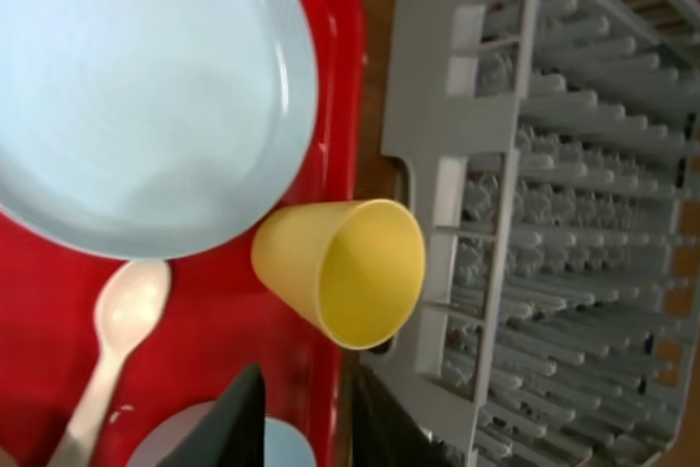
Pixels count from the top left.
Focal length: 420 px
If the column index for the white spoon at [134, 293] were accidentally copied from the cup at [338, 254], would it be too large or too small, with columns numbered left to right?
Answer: too large
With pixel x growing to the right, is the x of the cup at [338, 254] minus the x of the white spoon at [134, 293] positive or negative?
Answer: positive
